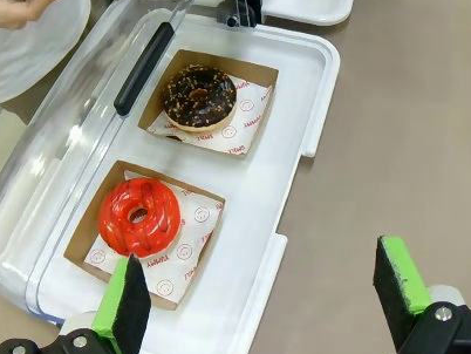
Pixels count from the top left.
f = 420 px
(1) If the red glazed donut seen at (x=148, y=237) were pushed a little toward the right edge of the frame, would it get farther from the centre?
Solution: No
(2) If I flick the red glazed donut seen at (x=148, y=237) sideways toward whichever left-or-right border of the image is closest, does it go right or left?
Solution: Left
